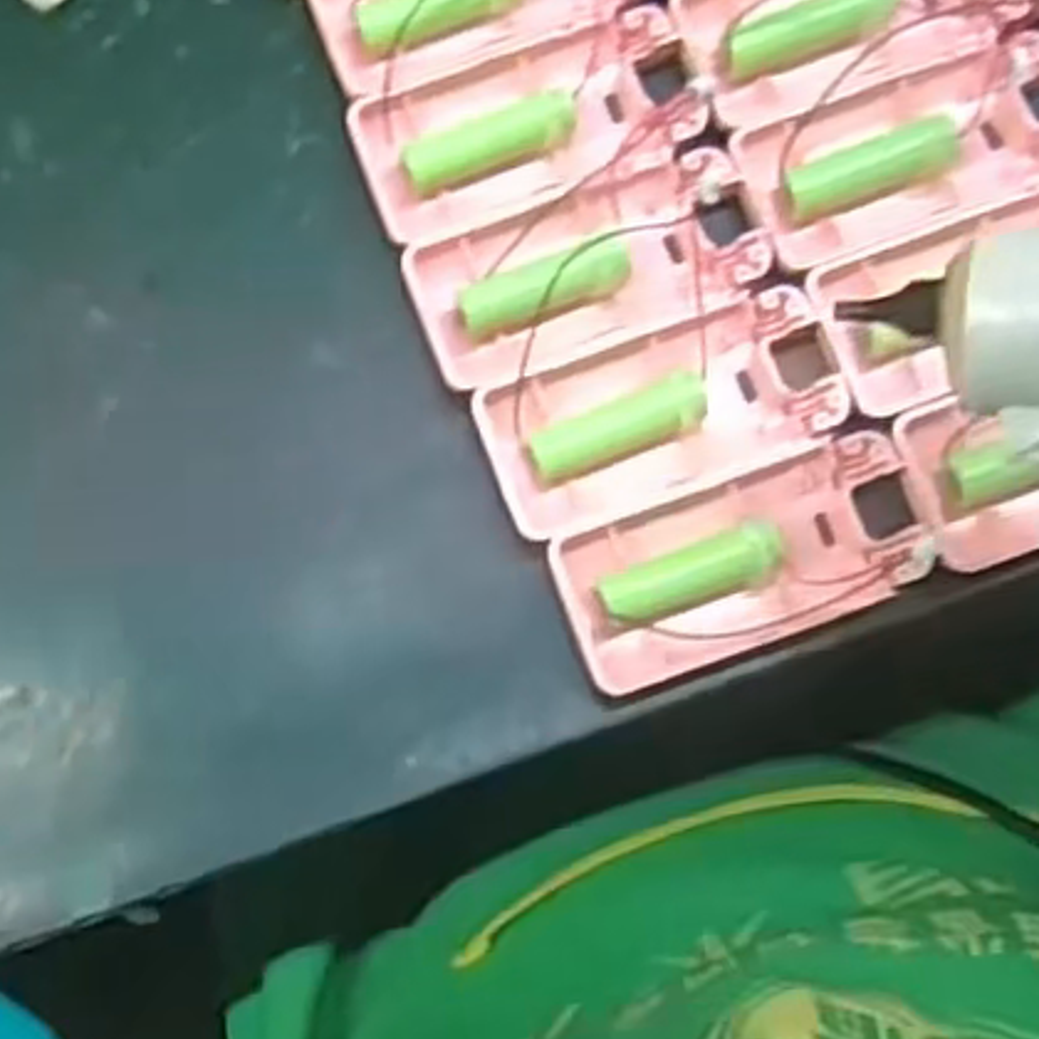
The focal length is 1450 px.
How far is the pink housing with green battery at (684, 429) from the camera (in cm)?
39.0
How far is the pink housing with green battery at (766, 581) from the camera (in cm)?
38.4
